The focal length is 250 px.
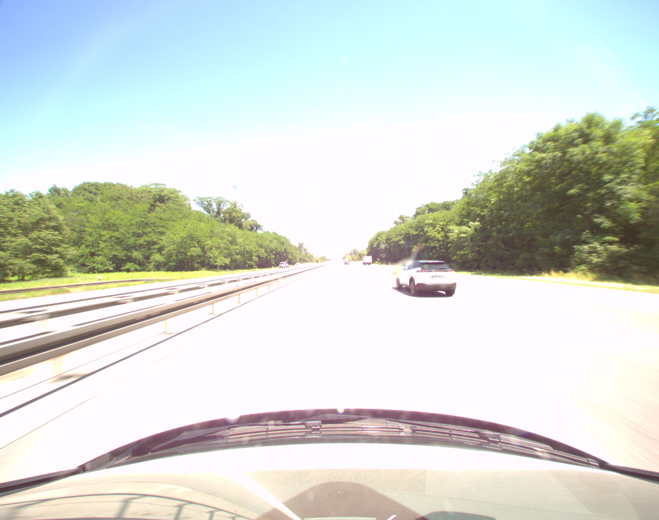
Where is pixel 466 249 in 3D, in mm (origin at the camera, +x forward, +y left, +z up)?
(31368, -16821, 1172)

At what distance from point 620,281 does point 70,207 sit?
9422 centimetres

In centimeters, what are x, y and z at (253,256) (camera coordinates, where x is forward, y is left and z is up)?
(7780, 2548, 55)

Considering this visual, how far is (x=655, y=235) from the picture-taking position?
1504cm

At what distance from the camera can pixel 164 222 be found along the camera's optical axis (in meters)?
65.5

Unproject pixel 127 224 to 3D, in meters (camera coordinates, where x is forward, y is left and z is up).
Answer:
(59.29, 49.73, 8.20)

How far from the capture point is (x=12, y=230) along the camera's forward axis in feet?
117

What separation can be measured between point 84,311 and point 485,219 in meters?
37.8

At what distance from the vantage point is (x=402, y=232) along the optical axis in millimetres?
71133

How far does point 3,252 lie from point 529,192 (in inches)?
2642

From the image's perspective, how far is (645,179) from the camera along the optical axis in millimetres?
20435

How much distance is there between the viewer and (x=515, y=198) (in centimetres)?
2616

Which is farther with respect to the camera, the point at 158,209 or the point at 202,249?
the point at 158,209

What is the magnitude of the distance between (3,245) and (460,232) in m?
65.9

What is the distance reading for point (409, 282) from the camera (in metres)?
11.3

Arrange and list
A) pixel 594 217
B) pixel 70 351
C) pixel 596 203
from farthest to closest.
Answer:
pixel 594 217 > pixel 596 203 > pixel 70 351

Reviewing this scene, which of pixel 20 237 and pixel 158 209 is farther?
pixel 158 209

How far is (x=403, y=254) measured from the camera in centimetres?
7378

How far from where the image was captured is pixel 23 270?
35.6m

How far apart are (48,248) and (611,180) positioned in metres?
68.7

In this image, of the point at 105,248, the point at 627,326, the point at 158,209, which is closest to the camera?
the point at 627,326

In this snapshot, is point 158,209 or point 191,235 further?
point 158,209

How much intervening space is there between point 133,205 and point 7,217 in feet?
92.3
